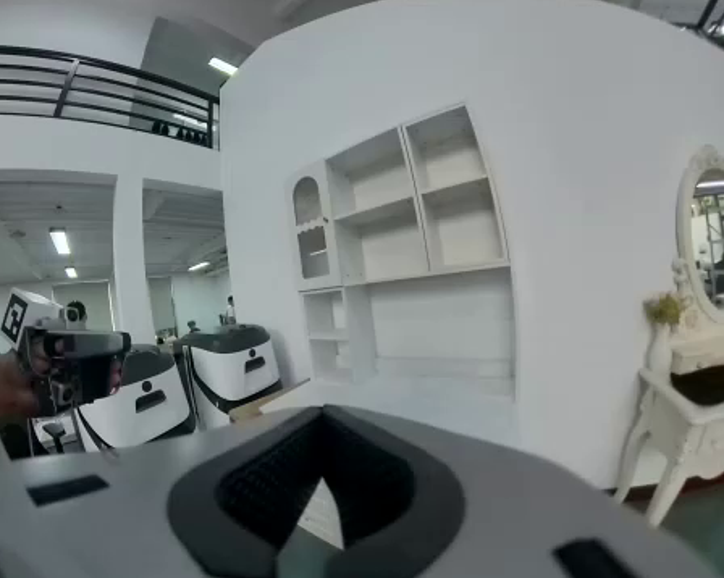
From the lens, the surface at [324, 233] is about 1.14 m away.
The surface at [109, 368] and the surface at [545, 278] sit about 1.22 m from each other.
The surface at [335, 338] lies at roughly 1.17 m from the camera.
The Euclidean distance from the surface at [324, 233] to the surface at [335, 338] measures 0.52 m.
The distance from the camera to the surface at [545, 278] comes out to 0.85 m.
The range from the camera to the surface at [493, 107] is 0.87 m.
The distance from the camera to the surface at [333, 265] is 1.11 m.
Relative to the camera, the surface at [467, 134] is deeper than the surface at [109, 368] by 0.78 m.
